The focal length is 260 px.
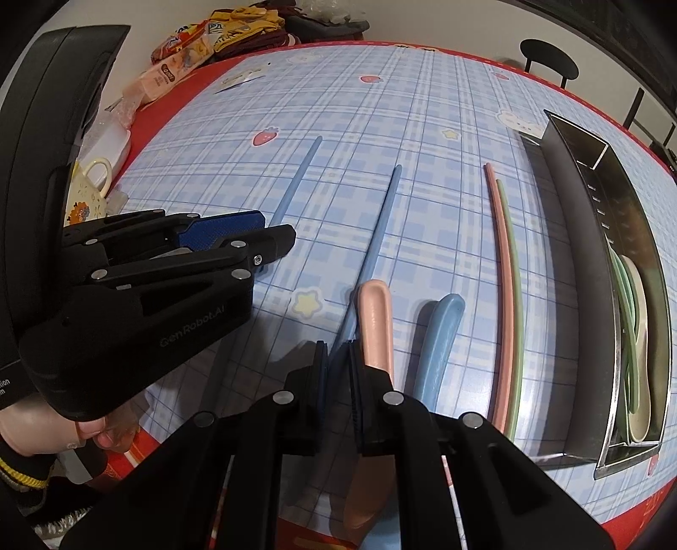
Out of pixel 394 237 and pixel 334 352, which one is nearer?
pixel 334 352

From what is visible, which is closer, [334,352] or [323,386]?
[323,386]

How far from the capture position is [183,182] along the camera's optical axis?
0.214 m

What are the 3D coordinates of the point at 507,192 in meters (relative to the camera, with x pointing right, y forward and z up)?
(0.129, 0.159, 0.068)

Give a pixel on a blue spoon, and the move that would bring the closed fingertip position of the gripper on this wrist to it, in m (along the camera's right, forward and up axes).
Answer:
(440, 339), offset (0.048, -0.014, 0.009)

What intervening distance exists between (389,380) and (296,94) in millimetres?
316

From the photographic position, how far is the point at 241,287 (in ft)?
0.269

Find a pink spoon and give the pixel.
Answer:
(375, 322)

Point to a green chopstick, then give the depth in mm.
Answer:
(515, 279), 129 mm

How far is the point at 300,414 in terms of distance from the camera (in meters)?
0.074

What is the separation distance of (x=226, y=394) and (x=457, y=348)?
13.0 cm

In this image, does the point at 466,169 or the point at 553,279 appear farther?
the point at 466,169

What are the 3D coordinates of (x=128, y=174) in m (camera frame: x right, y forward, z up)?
(-0.295, 0.257, 0.152)

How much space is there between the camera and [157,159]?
0.821ft

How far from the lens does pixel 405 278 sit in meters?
0.144

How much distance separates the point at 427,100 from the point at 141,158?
1.267 feet

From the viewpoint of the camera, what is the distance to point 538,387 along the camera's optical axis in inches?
4.15

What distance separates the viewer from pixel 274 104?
24.9cm

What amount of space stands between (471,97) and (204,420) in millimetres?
361

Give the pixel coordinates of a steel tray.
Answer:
(593,237)

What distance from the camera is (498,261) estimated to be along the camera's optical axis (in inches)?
5.47

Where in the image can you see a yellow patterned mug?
(89, 195)
